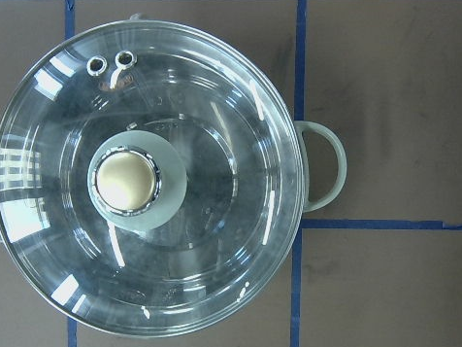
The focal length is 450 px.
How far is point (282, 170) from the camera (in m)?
0.352
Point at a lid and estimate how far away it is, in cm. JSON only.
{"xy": [148, 189], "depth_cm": 28.3}
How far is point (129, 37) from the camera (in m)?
0.341
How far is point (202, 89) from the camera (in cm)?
39.4
